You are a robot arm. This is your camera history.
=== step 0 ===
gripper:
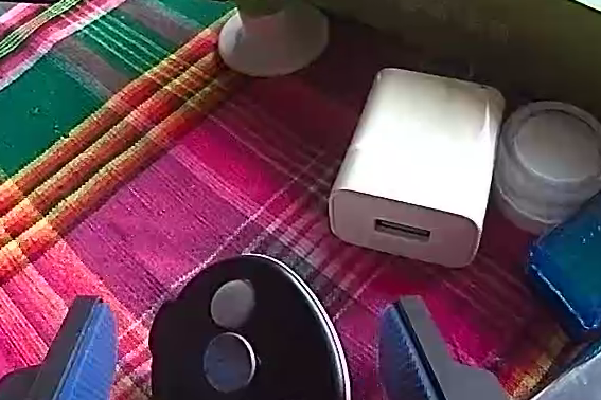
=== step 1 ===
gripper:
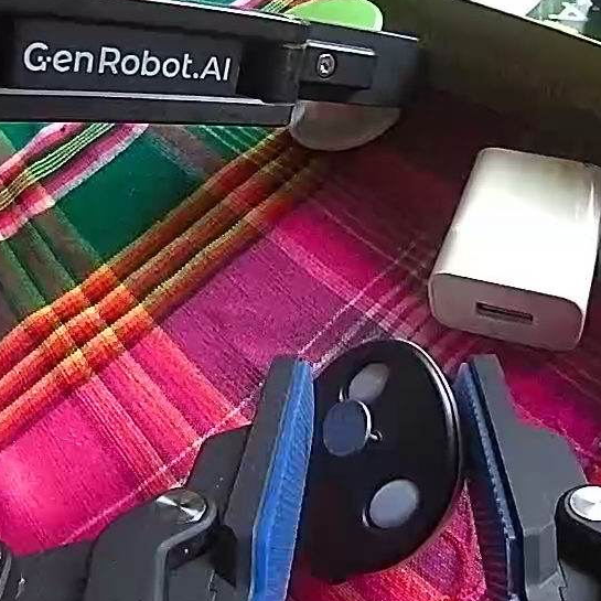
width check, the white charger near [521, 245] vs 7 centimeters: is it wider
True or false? False
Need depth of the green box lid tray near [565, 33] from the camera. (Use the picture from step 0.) The depth is 14.1 centimeters.
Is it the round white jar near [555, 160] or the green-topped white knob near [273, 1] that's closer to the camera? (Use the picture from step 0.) The round white jar, by the look of it.
